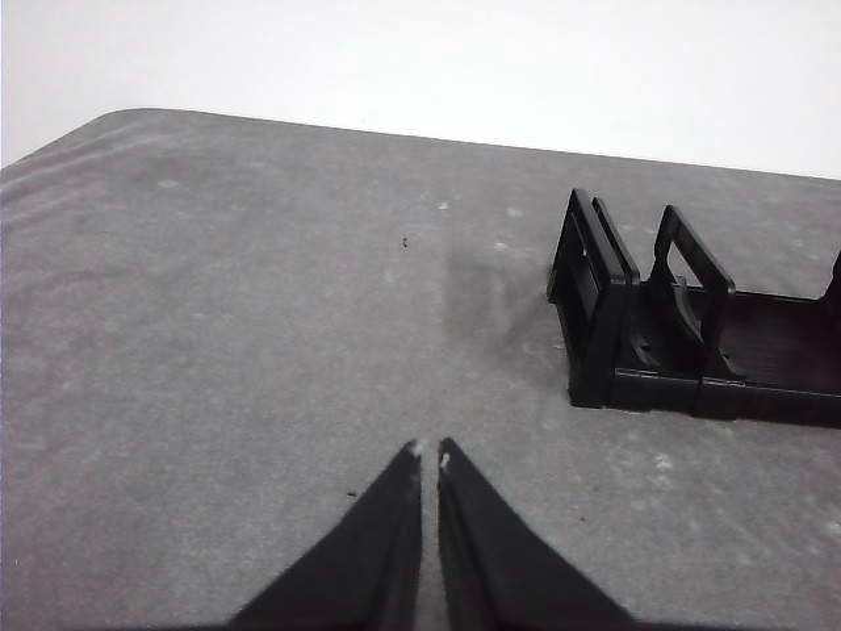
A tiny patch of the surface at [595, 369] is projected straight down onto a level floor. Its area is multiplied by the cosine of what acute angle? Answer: About 85°.
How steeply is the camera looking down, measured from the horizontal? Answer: About 33°.
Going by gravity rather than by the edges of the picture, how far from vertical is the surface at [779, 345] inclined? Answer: About 89°.
